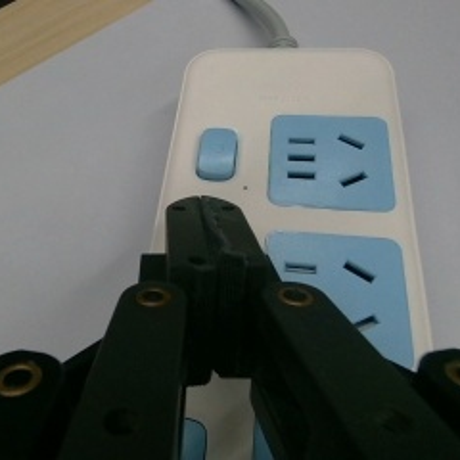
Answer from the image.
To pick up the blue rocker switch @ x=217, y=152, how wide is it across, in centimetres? Approximately 1.2 centimeters
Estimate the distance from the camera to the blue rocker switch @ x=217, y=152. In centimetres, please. Approximately 12.8 centimeters
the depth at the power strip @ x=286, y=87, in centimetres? Approximately 14.0 centimeters
